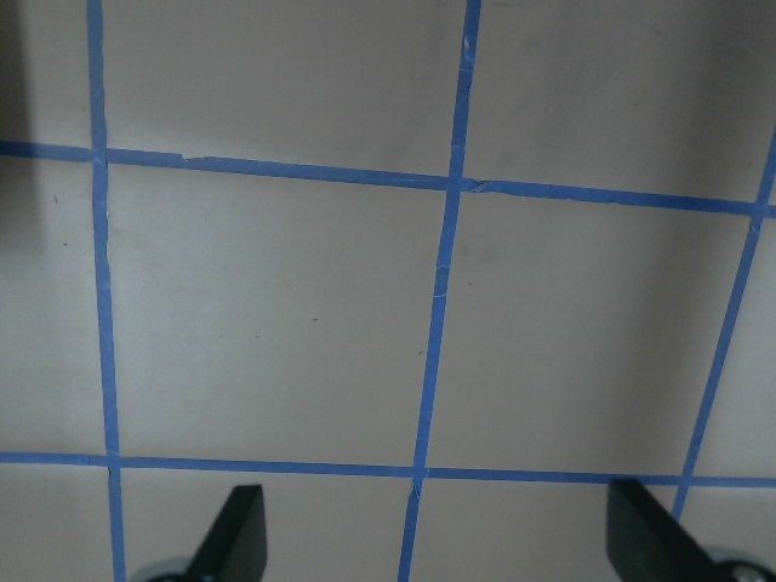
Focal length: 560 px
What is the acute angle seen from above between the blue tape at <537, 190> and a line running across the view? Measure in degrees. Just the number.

5

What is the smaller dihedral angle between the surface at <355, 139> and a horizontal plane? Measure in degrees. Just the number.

0

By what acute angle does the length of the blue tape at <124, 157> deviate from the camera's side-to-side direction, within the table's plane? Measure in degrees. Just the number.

5

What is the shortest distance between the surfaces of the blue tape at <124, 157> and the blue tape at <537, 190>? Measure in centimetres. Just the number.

1.5

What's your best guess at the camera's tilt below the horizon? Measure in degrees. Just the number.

73

